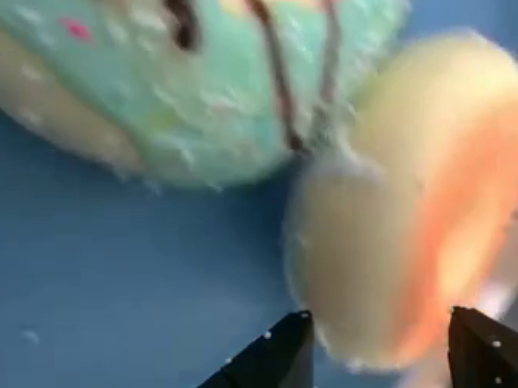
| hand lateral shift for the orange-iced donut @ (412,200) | 6 millimeters right |
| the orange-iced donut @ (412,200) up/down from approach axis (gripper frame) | 27 millimeters up |
